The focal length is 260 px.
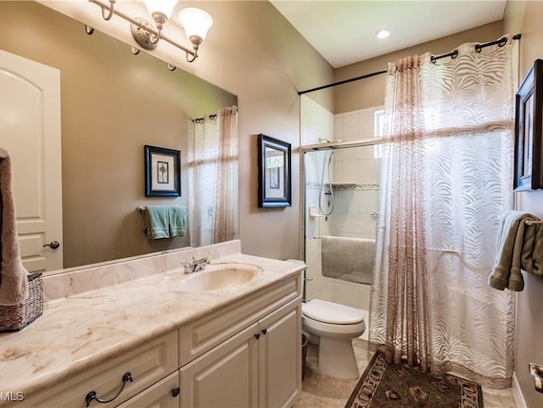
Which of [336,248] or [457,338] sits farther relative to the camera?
[336,248]

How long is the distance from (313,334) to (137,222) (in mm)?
1597

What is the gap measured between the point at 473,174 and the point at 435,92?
672 mm

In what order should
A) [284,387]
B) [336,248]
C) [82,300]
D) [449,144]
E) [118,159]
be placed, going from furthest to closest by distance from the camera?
1. [336,248]
2. [449,144]
3. [284,387]
4. [118,159]
5. [82,300]

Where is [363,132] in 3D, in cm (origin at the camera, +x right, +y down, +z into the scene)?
(108, -84, 312)

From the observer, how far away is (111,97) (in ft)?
3.95

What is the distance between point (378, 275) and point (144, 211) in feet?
6.06

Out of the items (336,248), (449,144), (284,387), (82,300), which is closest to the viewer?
(82,300)

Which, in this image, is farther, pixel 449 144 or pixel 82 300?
pixel 449 144

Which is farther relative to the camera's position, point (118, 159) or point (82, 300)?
point (118, 159)

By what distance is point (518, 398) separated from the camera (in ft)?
5.42

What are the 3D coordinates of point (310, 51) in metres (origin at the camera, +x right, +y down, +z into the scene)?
(0.41, -1.61, 2.78)

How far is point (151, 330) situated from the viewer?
0.78 metres

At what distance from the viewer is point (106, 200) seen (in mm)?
1187

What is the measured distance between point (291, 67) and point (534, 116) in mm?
1876

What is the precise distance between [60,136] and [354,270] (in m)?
2.57

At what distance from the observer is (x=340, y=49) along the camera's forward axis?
287 cm

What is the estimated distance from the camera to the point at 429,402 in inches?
66.7

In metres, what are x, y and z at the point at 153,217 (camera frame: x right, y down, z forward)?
(-0.63, 0.07, 1.38)

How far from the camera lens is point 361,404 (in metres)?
1.67

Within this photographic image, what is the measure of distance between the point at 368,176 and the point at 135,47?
2.37 meters

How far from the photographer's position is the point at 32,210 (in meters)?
0.97

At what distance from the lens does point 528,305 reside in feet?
4.73
